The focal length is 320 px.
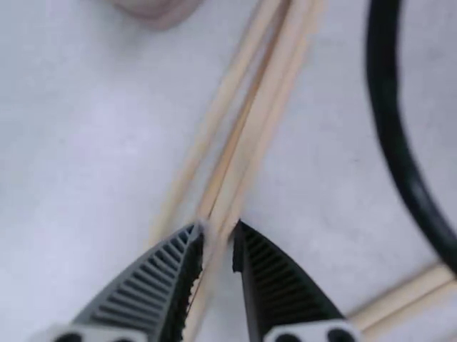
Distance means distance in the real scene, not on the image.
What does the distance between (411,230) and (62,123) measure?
0.504 feet

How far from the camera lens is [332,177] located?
133mm

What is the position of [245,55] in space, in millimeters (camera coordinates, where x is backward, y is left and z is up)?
(-127, -6, 46)

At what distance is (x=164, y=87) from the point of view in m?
0.135

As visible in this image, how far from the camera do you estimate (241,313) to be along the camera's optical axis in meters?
0.152

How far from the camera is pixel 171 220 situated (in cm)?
14.9

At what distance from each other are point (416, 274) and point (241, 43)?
0.119 m

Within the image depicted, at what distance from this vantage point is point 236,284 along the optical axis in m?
0.145

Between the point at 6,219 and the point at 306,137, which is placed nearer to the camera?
the point at 306,137

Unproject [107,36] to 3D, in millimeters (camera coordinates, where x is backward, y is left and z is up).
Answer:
(-130, 49, 54)

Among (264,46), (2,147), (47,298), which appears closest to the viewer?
(264,46)

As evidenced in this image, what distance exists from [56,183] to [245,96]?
0.309 feet

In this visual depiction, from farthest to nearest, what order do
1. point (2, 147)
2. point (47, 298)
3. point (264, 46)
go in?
point (47, 298)
point (2, 147)
point (264, 46)

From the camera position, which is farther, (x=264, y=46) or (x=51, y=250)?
(x=51, y=250)

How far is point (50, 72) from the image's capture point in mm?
136

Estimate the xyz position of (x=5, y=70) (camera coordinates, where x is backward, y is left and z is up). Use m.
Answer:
(-0.137, 0.095, 0.043)

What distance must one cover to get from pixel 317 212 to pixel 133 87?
94 mm

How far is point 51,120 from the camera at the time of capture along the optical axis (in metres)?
0.141

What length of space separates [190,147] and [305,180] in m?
0.051

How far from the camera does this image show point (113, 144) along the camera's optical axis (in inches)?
5.57

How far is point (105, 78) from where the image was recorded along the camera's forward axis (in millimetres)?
135

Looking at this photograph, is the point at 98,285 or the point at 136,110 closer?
the point at 136,110

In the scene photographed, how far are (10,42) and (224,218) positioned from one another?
0.115 m
